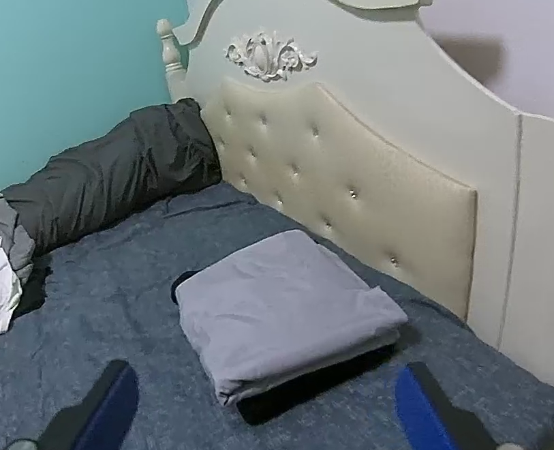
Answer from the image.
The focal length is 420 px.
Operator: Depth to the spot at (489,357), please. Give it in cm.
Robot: about 48.9 cm
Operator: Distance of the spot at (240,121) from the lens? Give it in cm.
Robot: about 103.6 cm
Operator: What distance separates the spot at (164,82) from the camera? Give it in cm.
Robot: about 150.2 cm
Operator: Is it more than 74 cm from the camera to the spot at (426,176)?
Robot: no
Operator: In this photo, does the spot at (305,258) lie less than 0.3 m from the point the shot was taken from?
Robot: no
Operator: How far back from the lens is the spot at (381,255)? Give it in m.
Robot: about 0.714 m
